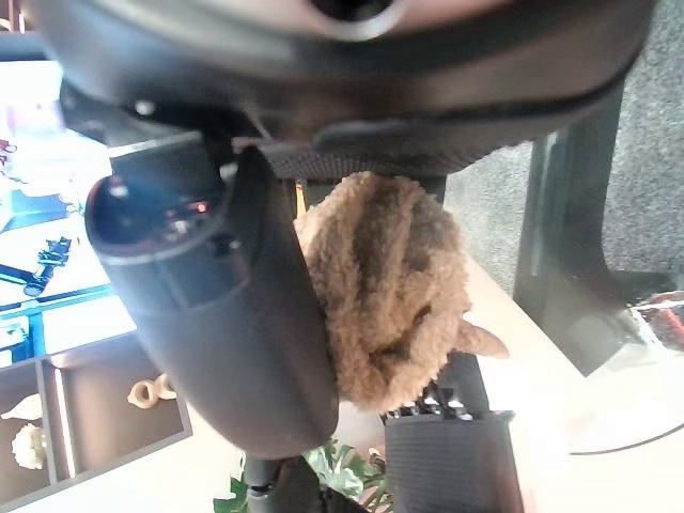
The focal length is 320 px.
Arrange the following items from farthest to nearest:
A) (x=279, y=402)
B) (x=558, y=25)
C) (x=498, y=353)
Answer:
(x=498, y=353)
(x=279, y=402)
(x=558, y=25)

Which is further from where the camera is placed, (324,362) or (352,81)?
(324,362)

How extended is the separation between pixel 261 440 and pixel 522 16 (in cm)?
8.9

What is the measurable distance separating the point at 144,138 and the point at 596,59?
66 millimetres

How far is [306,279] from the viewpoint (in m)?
0.07

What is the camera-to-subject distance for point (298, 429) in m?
0.07

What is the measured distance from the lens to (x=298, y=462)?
6.60 inches

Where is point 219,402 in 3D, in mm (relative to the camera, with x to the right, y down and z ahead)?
(-25, 28, 65)

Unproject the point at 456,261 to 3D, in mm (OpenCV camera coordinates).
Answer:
(28, -1, 79)

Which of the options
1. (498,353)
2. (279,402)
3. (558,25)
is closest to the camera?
(558,25)

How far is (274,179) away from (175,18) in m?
0.03

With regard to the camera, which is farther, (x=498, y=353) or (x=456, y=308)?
(x=498, y=353)

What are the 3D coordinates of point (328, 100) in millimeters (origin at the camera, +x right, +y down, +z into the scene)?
(-2, -24, 47)

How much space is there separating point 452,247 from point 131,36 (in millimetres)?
70

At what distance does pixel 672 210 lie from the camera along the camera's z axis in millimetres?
497

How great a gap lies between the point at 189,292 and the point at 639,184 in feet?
2.33

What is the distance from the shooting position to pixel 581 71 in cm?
4.6

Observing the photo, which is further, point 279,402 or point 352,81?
point 279,402

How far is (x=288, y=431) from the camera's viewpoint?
0.238ft

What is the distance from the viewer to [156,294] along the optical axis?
0.164ft

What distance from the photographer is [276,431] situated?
0.07 m

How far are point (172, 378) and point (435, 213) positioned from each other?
0.227 ft

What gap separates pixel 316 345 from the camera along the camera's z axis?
69mm
